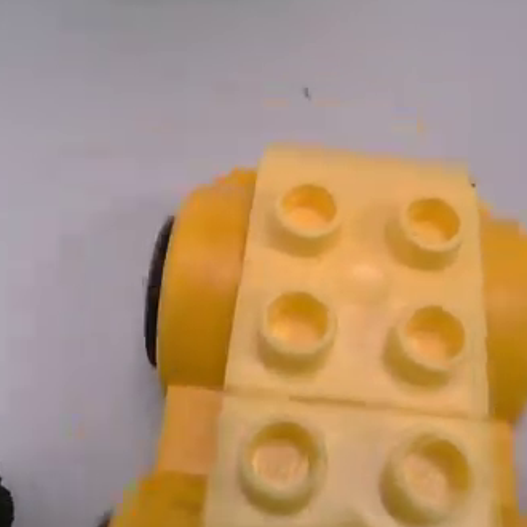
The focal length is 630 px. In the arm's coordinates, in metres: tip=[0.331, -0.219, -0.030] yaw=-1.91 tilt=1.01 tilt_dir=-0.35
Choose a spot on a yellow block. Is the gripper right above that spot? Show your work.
Yellow block: at (358, 304)
Going straight down, the gripper lands at: (305, 492)
Gap right in the image ≈ 0.006 m
Gap up in the image ≈ 0.017 m
Image right, in the arm's axes = (cos(yaw), sin(yaw)) = (cos(-1.91), sin(-1.91)) = (-0.333, -0.943)
Image up, in the arm's axes = (-sin(yaw), cos(yaw)) = (0.943, -0.333)
Move = gap right × image right + gap up × image up = 0.006 × (-0.333, -0.943) + 0.017 × (0.943, -0.333) = (0.014, -0.011) m
New position = tip + move = (0.331, -0.219) + (0.014, -0.011) = (0.345, -0.230) m
Length of the move = √(0.014² + (-0.011)²) = 0.018 m
Lined up (within 0.02 m)? 0.018 < 0.02, so yes
